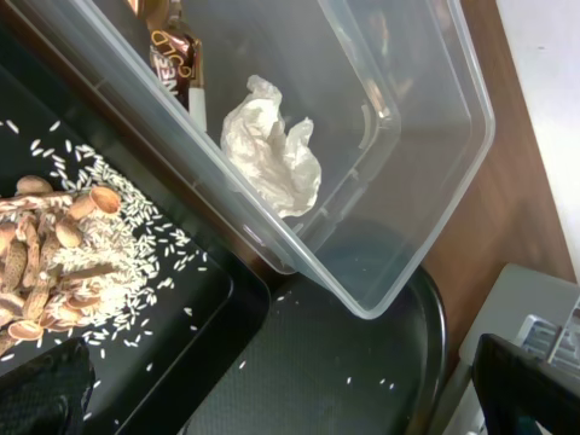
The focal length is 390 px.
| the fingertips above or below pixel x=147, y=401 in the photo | Above. |
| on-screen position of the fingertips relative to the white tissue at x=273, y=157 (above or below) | Below. |
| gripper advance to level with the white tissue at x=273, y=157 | 174 millimeters. |
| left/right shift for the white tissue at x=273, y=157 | Left: 8 millimeters. |
